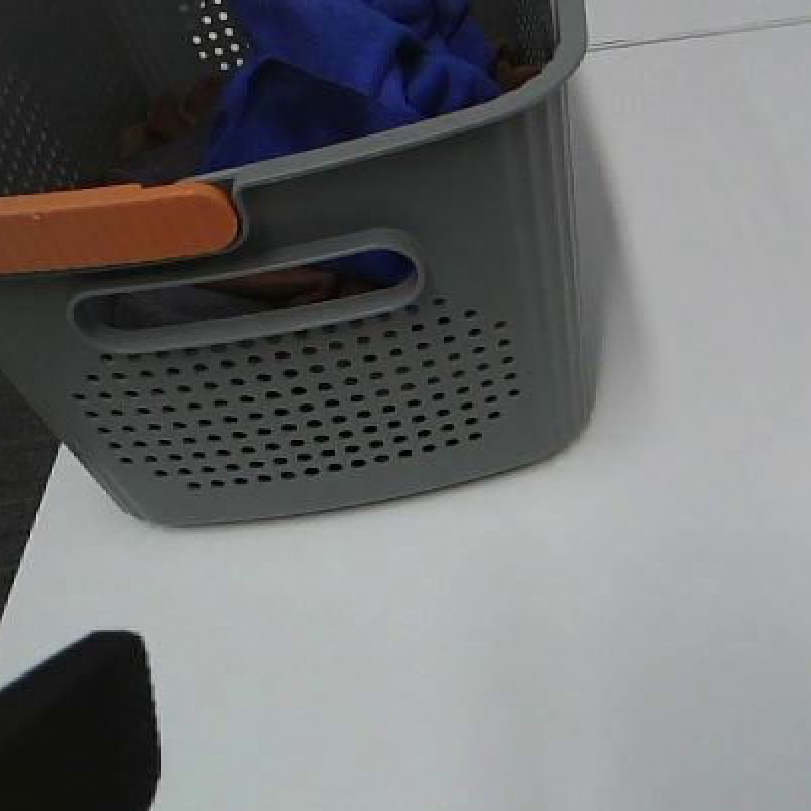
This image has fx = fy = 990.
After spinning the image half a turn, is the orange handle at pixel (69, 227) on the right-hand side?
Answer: yes
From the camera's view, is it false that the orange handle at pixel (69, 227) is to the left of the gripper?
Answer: no
